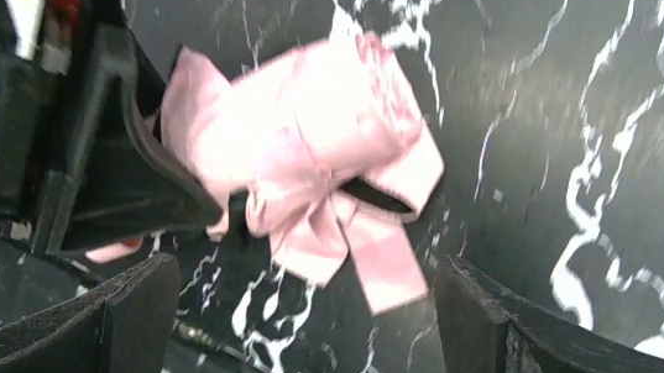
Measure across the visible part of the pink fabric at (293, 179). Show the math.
Physical span ≈ 11.9 cm
Edges: (205, 187), (443, 168)
Span in the image = √((443 - 205)² + (187 - 168)²) = 239 px
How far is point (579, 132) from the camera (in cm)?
25.8
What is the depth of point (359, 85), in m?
0.239
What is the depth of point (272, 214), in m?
0.250
